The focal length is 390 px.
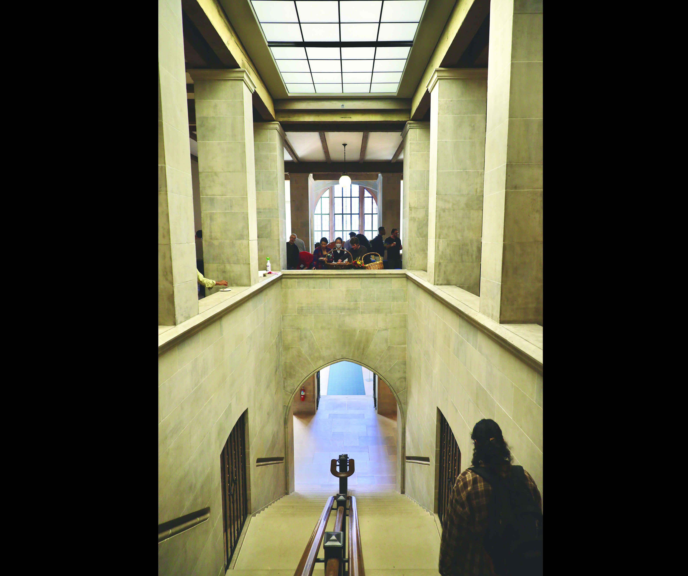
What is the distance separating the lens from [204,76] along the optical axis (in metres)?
5.34

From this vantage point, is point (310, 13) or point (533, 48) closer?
point (533, 48)

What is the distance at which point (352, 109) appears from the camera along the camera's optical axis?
7.81 m

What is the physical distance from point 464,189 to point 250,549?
5.62 m

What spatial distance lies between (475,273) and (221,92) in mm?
4492

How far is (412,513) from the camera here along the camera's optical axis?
579 centimetres

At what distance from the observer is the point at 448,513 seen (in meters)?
2.52

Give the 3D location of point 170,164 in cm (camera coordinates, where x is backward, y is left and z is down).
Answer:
(-314, 142, -100)

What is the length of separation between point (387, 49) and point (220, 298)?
424 cm

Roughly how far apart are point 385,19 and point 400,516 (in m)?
6.62

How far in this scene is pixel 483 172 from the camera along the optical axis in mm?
5941

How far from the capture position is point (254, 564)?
14.7ft

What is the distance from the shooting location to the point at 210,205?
5602mm

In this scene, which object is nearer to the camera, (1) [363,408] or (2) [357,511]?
(2) [357,511]

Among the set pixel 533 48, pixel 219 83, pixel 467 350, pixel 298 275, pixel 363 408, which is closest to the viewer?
pixel 533 48

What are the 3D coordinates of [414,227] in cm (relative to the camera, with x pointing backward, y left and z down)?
(-810, -149, -126)

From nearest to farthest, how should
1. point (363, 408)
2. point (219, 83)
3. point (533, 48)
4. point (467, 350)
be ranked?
point (533, 48), point (467, 350), point (219, 83), point (363, 408)

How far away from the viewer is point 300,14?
183 inches

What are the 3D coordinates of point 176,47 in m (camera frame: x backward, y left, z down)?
(-3.25, 1.41, -2.02)

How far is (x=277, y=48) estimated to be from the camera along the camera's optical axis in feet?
18.1

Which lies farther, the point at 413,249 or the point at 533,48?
the point at 413,249

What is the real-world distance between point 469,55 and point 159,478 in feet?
19.6

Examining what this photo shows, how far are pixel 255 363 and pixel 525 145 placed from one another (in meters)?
4.50
